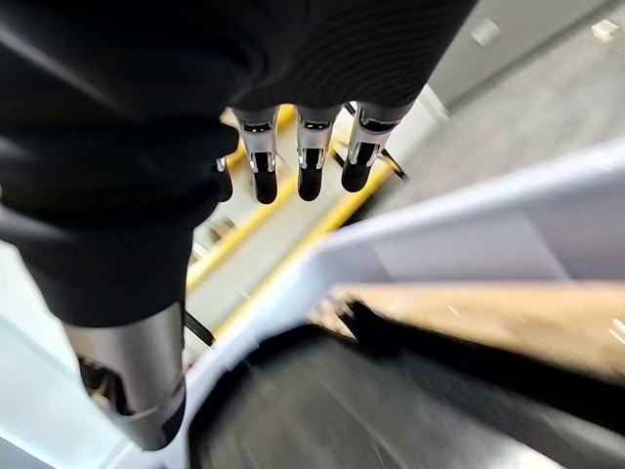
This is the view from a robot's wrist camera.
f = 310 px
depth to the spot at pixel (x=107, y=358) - 76 mm
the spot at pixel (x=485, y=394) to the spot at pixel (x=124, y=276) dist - 210 mm
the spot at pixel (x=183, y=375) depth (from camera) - 95 mm
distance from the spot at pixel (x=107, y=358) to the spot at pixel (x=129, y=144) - 55 mm
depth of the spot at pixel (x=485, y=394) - 187 mm
